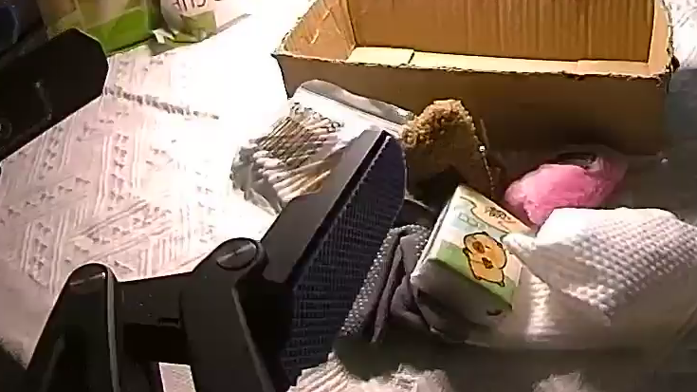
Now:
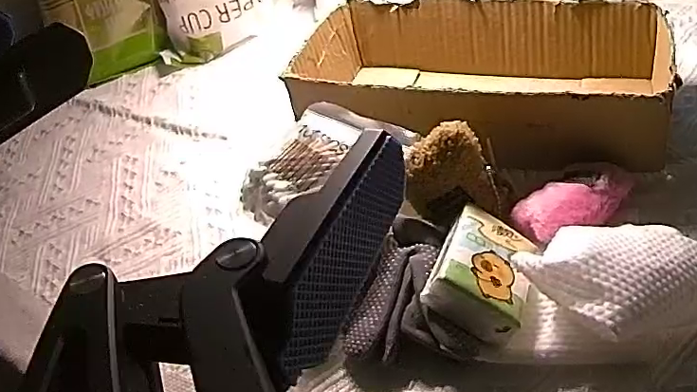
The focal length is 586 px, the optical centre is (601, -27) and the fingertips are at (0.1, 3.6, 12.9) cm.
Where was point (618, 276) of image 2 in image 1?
[612, 259]
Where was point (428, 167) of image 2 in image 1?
[420, 146]
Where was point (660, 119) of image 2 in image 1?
[656, 101]
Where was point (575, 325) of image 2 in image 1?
[567, 308]
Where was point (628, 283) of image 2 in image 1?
[622, 266]
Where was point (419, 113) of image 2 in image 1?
[412, 92]
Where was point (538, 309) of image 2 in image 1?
[530, 292]
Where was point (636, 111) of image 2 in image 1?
[632, 93]
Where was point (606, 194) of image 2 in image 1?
[601, 176]
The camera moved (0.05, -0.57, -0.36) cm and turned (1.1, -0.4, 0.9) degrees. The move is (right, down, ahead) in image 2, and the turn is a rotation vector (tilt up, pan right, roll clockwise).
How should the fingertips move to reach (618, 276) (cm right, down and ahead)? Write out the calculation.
Same point in image 1: (612, 259)
Lens distortion: too large to triangulate
Estimated depth: about 22.8 cm
Right of the camera: about 0.7 cm
Down from the camera: about 13.1 cm
From the fingertips = (right, down, depth) - fingertips = (0.7, 13.1, 22.8) - (0.1, 3.6, 12.9) = (0.6, 9.5, 9.9) cm
Between the fingers? no
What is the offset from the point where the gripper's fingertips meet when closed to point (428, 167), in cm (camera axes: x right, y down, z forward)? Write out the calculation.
Same point in image 1: (420, 146)
Lens distortion: too large to triangulate
Estimated depth: about 29.3 cm
Right of the camera: about -9.3 cm
Down from the camera: about 10.4 cm
From the fingertips = (right, down, depth) - fingertips = (-9.3, 10.4, 29.3) - (0.1, 3.6, 12.9) = (-9.4, 6.8, 16.4) cm
Between the fingers? no
